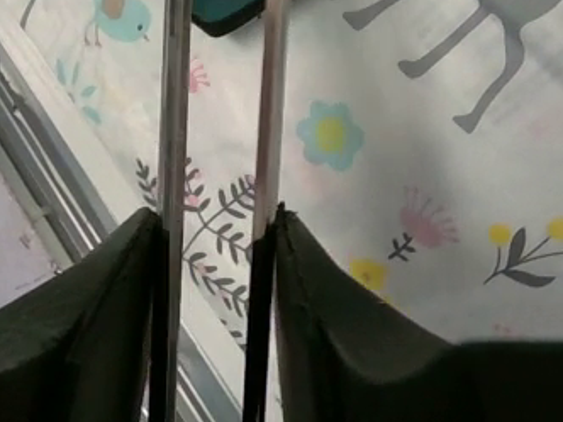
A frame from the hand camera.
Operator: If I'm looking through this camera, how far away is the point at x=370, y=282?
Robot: It's about 25.7 centimeters away.
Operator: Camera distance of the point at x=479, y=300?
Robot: Maybe 23.6 centimeters.
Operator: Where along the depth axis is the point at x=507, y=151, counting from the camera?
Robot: About 21.5 centimeters from the camera.
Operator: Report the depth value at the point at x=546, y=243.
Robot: Looks like 21.8 centimeters.
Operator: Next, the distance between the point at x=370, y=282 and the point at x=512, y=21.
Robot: I'd say 10.8 centimeters.
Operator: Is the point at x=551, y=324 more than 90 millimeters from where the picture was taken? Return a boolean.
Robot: True
